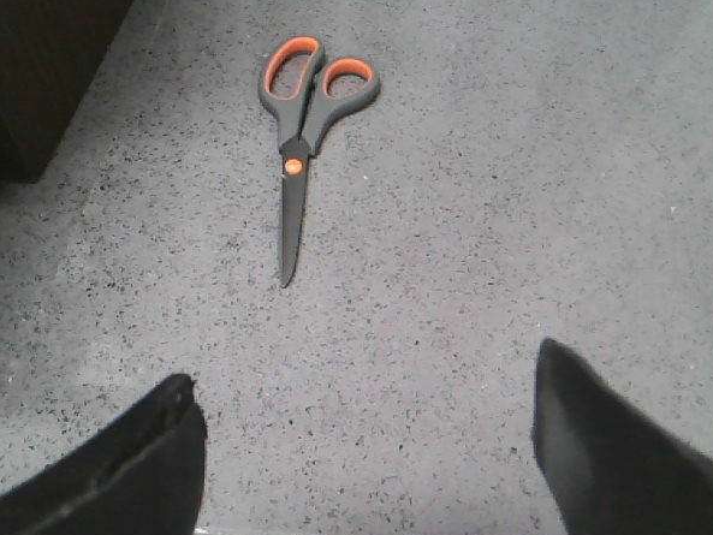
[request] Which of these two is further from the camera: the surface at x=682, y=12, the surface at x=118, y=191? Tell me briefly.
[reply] The surface at x=682, y=12 is the more distant one.
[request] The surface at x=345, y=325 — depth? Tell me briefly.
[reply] 30.2 centimeters.
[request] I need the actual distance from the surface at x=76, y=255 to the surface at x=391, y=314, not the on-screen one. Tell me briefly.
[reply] roughly 16.5 centimeters
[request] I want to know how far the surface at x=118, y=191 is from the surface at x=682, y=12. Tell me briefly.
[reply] Roughly 47.9 centimeters in a straight line.
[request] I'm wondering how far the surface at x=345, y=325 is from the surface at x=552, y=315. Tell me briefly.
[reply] Around 11.2 centimeters, point to point.
